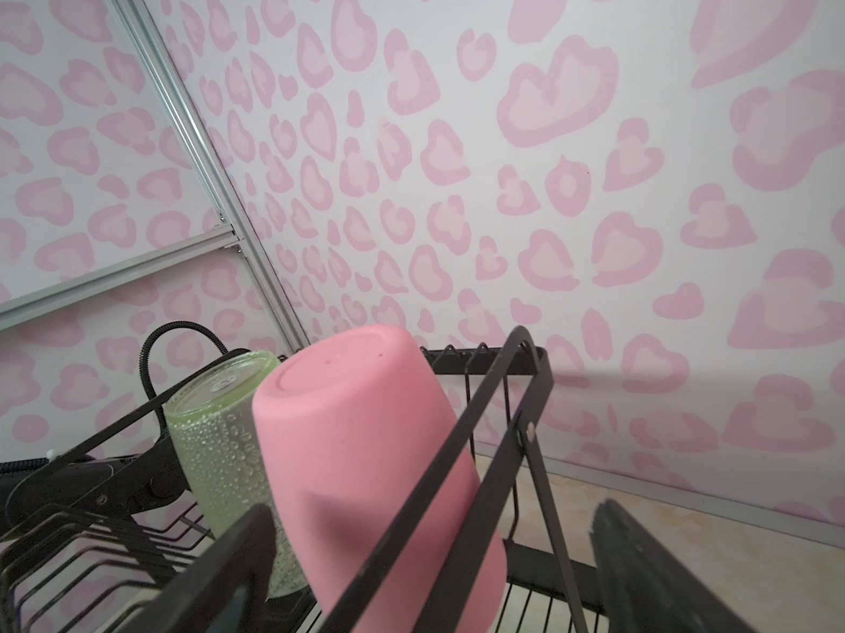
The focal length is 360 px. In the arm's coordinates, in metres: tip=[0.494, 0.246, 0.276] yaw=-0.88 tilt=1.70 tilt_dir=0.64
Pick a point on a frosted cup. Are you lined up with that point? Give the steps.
Frosted cup: at (353, 414)
Spot straight below the gripper: (427, 524)
Error right in the image: about -0.013 m
Error up in the image: about 0.017 m
Image right, in the arm's axes = (cos(yaw), sin(yaw)) = (cos(-0.88), sin(-0.88)) = (0.637, -0.771)
Image up, in the arm's axes = (-sin(yaw), cos(yaw)) = (0.771, 0.637)
Move = error right * image right + error up * image up = -0.013 * (0.637, -0.771) + 0.017 * (0.771, 0.637) = (0.005, 0.021) m
Goal = tip + move = (0.494, 0.246) + (0.005, 0.021) = (0.499, 0.267) m
Length of the move = sqrt(0.005^2 + 0.021^2) = 0.022 m
Lined up (within 0.02 m)? 0.022 >= 0.02, so no
